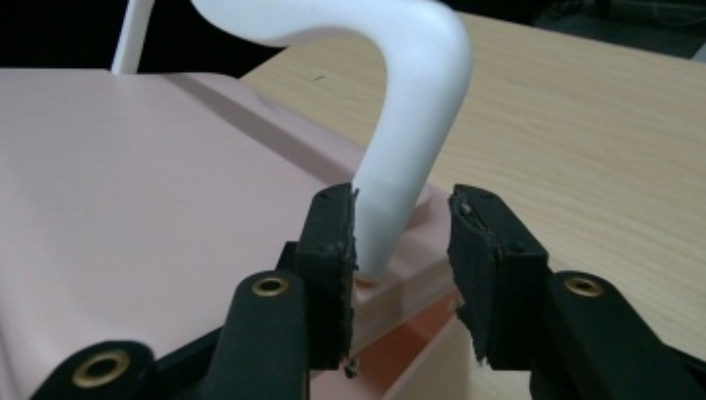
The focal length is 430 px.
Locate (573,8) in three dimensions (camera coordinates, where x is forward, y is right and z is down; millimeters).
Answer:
(1679, 897, -778)

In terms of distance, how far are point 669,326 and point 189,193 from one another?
30.1 centimetres

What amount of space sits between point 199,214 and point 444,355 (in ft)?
0.387

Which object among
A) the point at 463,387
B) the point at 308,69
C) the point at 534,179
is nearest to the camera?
the point at 463,387

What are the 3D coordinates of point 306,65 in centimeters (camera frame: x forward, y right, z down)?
(58.3, -6.3, -18.5)

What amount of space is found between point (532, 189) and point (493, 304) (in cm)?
32.0

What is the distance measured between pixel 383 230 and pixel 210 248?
47 millimetres

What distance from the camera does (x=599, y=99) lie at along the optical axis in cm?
42.0

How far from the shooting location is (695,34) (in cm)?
141.4

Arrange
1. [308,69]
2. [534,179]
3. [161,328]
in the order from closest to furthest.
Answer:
[161,328] → [534,179] → [308,69]

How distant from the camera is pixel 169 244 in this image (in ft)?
0.375

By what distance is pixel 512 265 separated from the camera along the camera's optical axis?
0.071m

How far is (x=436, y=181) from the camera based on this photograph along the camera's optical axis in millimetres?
392

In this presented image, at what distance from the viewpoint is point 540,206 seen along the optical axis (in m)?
0.350

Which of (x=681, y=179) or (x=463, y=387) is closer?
(x=463, y=387)

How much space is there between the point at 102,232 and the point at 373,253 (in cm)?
7.6

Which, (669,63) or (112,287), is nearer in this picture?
(112,287)

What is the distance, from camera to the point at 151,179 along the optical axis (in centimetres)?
15.4

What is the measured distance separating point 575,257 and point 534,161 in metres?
0.104

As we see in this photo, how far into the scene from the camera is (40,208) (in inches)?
5.25

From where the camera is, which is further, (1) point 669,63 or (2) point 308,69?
(2) point 308,69

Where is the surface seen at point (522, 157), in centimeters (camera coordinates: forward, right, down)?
(38.9, 15.8, -3.9)

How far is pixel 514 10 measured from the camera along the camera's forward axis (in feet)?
5.272
